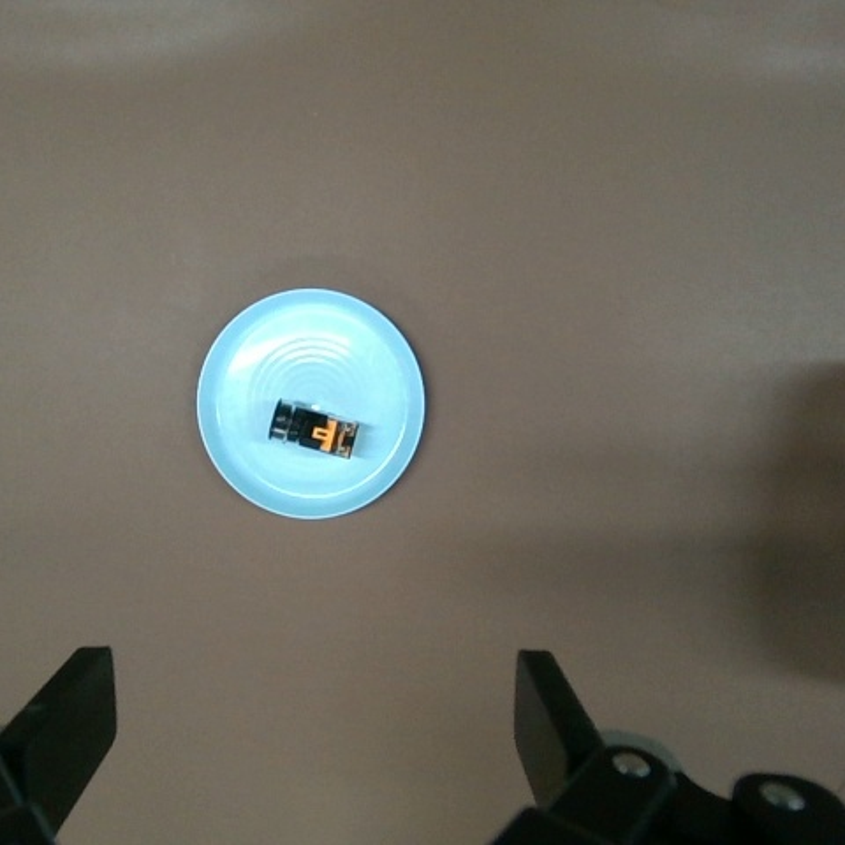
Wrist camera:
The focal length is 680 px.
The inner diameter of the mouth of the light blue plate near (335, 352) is 0.172 m.
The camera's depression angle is 87°.
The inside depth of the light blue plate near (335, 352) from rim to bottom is 0.012 m.
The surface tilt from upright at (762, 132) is 90°.
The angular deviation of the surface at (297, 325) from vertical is 83°.
